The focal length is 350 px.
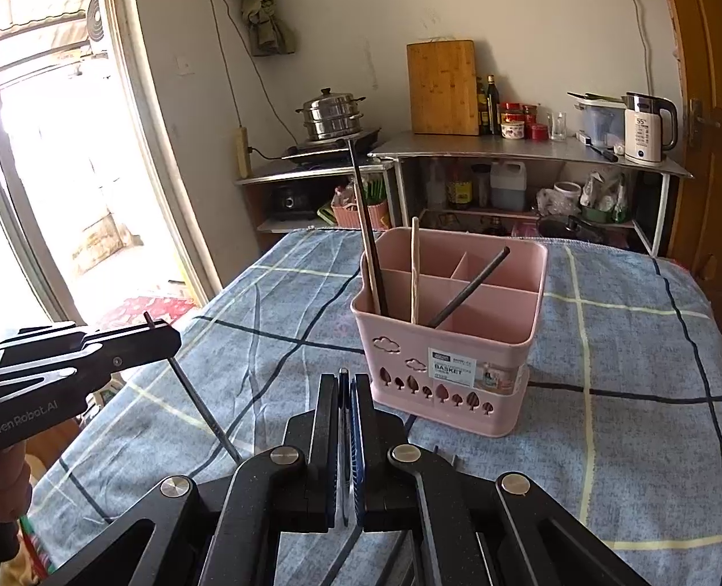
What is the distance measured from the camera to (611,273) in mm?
422

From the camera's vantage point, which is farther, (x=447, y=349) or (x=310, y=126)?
(x=310, y=126)

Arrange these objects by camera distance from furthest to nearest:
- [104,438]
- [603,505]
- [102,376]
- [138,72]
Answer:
[138,72], [104,438], [603,505], [102,376]

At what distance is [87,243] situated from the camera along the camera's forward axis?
2960 mm

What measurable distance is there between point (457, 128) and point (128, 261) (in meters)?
3.171

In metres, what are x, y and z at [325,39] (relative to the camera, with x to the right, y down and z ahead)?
(-0.154, -1.252, 1.393)

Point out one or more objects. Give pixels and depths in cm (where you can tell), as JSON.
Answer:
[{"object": "thin metal chopstick", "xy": [202, 405]}, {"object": "pink divided utensil basket", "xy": [448, 354], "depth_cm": 25.4}]

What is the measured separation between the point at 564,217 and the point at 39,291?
6.377ft

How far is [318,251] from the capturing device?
24.73 inches

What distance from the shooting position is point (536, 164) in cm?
135.3

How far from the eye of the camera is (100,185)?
2.764 meters

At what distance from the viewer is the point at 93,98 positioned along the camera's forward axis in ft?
7.181

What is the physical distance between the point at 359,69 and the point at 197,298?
136.9cm

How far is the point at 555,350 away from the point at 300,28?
182.2 centimetres

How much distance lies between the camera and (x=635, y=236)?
1148 millimetres

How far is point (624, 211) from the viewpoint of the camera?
3.816 feet

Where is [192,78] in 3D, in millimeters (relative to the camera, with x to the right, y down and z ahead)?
(-685, -902, 1133)
